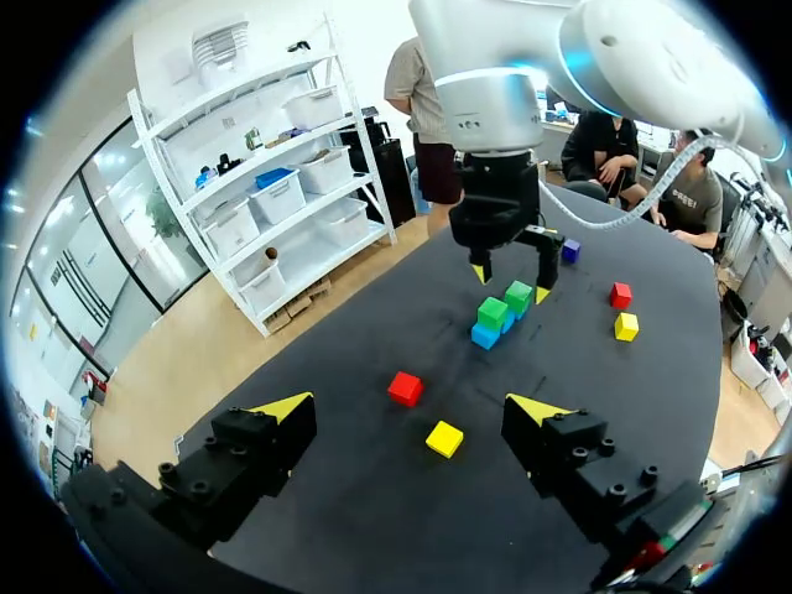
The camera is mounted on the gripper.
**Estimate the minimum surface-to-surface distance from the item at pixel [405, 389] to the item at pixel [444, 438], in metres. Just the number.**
0.047

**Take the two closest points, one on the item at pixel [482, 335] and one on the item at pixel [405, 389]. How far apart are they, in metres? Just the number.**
0.093

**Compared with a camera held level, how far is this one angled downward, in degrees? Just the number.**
43

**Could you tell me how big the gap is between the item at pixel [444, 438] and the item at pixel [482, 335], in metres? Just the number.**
0.123

